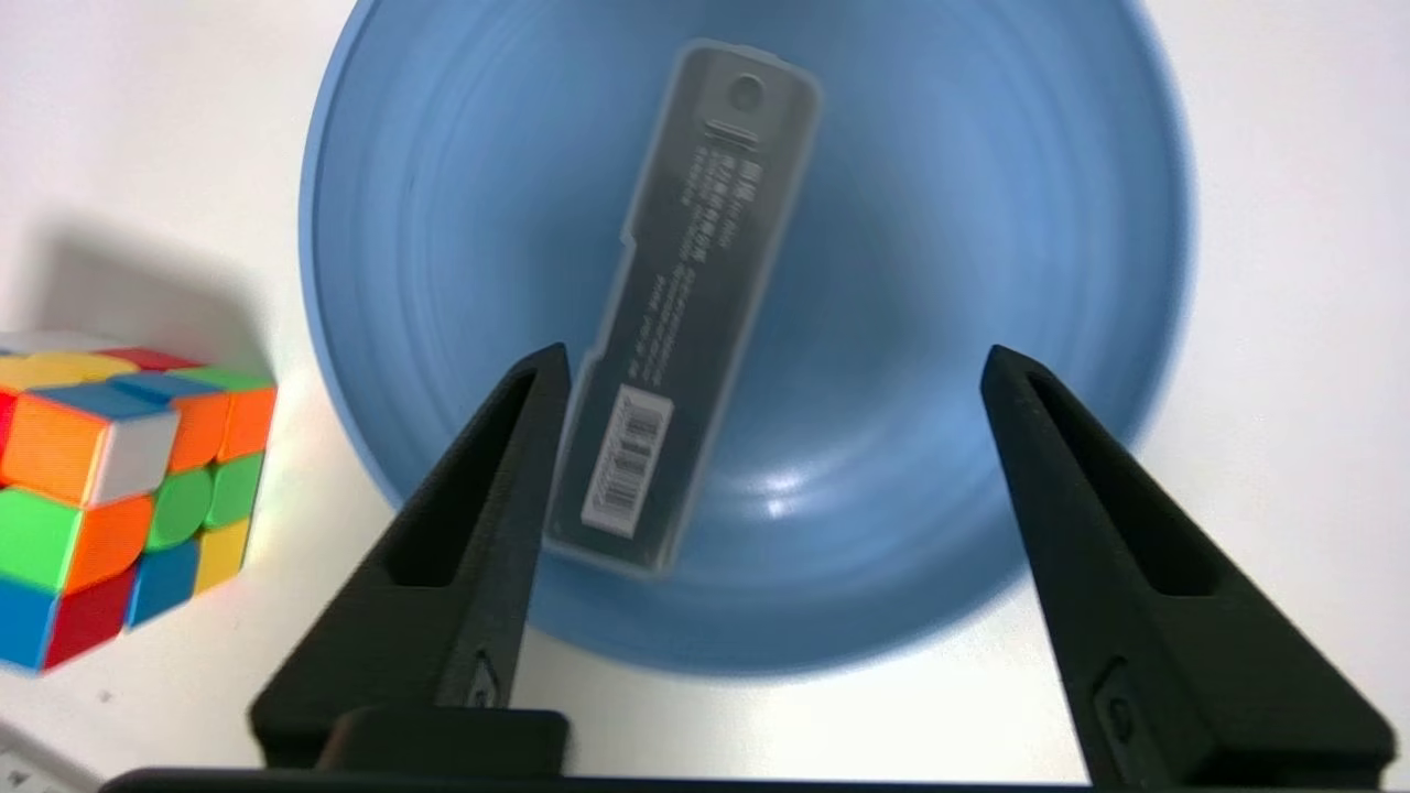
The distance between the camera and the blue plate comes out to 18.5 cm.
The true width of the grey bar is 3.4 cm.
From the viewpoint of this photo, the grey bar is 17.0 cm away.
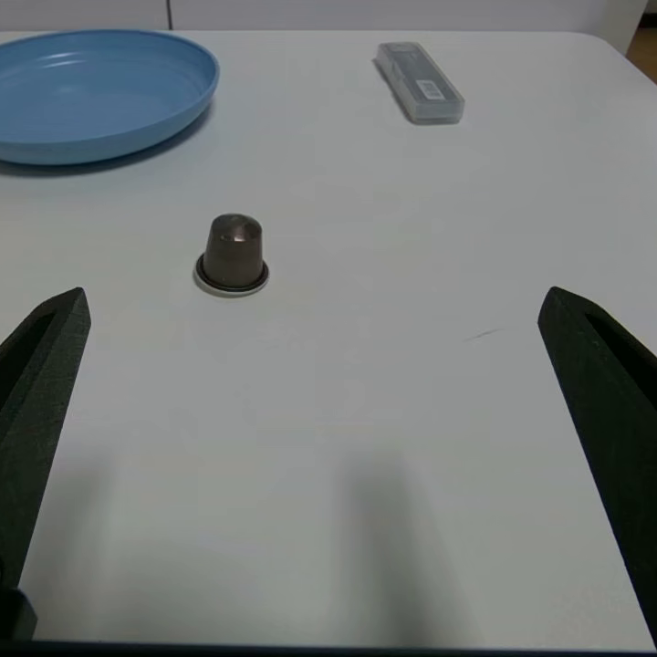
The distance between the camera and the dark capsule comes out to 27.1 cm.
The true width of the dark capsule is 2.8 cm.
